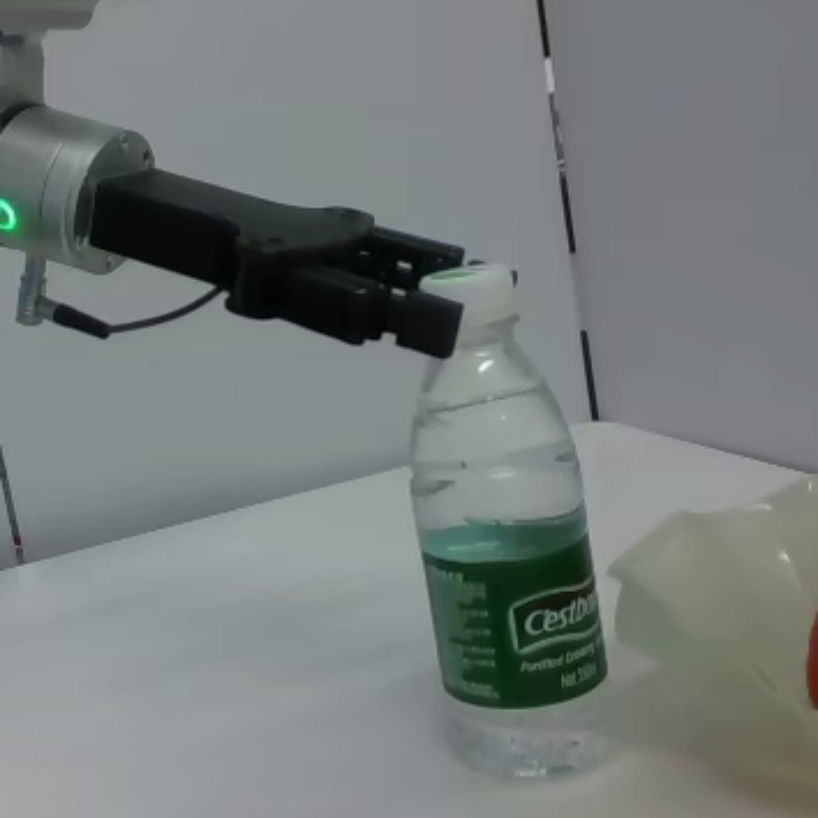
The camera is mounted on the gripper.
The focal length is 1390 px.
Q: In relation to the fruit plate at (x=722, y=585), is the bottle at (x=495, y=470) right or left in the image?
A: left
Q: Does the bottle at (x=495, y=470) stay within the width that fits between gripper fingers opened to 12 centimeters?
A: Yes.
